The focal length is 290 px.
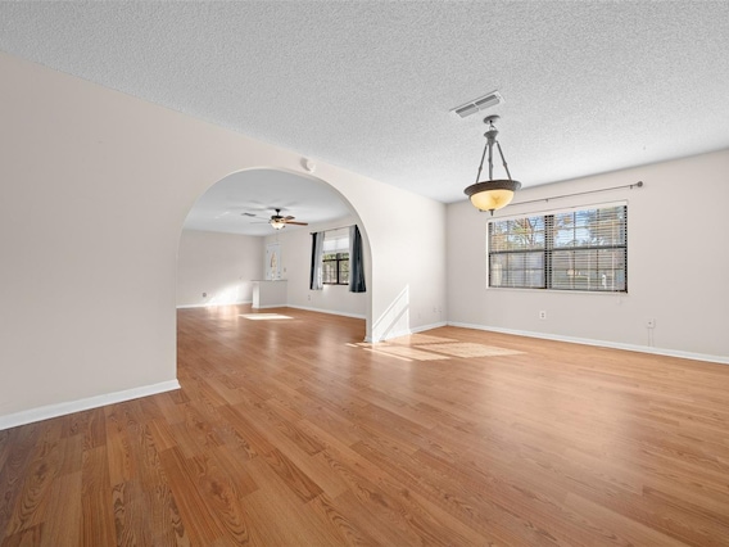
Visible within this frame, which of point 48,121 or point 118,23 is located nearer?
point 118,23

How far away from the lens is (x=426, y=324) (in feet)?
17.7

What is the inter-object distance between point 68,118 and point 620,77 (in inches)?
159

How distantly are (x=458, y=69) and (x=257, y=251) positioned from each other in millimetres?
9635

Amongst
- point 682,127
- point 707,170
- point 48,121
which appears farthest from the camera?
point 707,170

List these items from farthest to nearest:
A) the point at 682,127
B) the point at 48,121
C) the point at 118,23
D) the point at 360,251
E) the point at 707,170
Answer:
the point at 360,251, the point at 707,170, the point at 682,127, the point at 48,121, the point at 118,23

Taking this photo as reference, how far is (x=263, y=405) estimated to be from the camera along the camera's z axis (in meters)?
2.28

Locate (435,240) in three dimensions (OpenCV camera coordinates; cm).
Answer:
(138, -63, 562)

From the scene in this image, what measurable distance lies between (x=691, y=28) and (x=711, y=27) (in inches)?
4.4

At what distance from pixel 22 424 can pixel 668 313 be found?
6.35 metres

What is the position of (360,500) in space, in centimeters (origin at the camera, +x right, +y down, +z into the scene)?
(-2, 102, 131)

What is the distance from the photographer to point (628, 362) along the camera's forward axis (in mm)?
3315

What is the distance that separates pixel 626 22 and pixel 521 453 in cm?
254

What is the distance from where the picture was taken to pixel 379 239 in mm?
4450

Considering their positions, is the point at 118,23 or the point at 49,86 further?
the point at 49,86

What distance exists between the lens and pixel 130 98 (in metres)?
2.40

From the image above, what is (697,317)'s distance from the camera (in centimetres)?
343

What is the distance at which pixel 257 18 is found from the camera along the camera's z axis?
1.68 metres

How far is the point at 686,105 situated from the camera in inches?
95.3

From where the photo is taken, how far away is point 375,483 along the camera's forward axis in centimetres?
142

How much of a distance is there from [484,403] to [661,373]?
223cm

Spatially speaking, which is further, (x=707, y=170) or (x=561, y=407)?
(x=707, y=170)

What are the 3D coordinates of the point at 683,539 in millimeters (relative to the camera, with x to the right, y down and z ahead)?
(1217, 1018, 1089)
